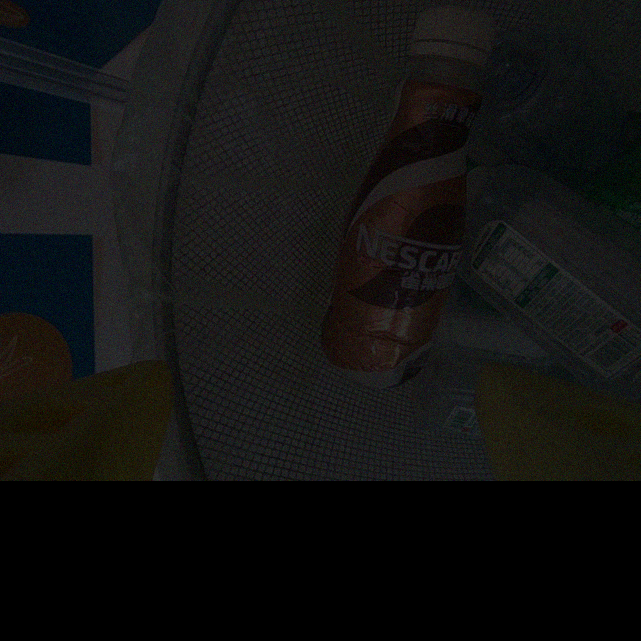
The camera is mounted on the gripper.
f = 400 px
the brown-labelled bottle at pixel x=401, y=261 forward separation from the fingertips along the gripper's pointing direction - 0.072 metres
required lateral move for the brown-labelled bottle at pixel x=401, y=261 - Right
